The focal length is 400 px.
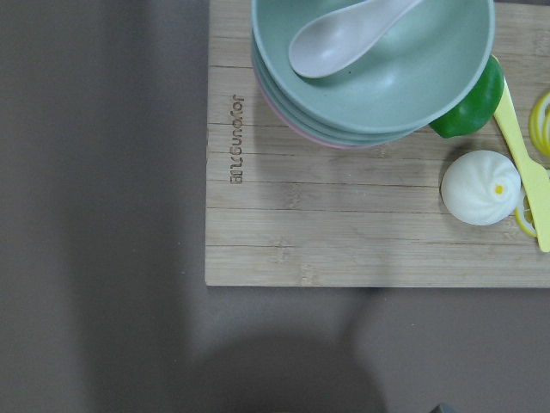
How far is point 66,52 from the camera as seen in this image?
0.321 metres

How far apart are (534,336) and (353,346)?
0.165 meters

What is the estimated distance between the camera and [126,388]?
1.110 feet

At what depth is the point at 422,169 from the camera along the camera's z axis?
0.331m

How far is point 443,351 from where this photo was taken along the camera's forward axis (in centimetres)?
35.3

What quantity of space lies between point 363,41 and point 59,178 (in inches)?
10.15

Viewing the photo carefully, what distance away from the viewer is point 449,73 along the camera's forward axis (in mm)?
237

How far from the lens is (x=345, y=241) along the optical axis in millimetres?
331

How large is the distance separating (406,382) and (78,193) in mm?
326

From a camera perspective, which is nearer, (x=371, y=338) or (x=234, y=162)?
(x=234, y=162)

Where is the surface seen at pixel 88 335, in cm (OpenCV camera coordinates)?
(-15.8, 10.9, 33.4)

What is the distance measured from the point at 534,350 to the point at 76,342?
40.3cm

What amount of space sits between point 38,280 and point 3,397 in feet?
0.344

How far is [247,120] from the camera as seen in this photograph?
31.9 cm

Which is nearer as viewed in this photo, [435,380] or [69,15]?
[69,15]

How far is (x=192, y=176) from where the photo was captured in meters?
0.332

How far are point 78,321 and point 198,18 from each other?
0.888ft

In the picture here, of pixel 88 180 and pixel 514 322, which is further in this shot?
pixel 514 322

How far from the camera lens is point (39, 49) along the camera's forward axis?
320 mm

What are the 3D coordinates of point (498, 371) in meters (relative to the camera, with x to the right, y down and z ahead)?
(0.201, 0.150, 0.357)

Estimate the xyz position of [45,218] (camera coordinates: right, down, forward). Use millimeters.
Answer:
(-190, 11, 327)
